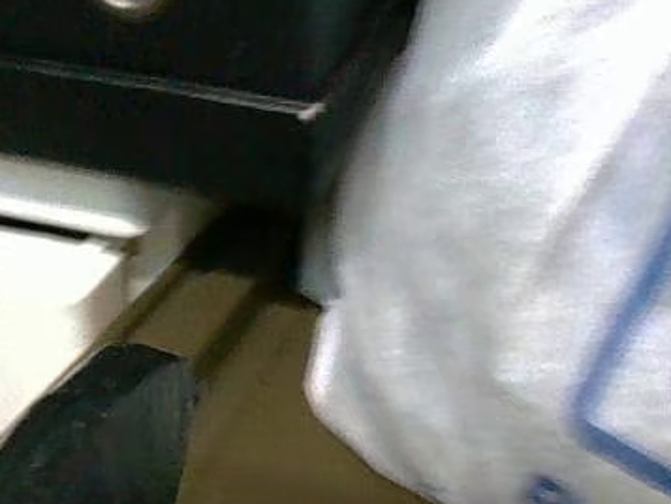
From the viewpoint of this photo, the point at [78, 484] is 6.6 cm away.
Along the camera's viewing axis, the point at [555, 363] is 16.1 cm out.
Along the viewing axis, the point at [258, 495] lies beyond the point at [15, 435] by 14.3 cm.
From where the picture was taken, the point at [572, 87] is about 15.6 cm away.
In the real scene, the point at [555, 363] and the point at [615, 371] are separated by 1.3 cm, point to point.
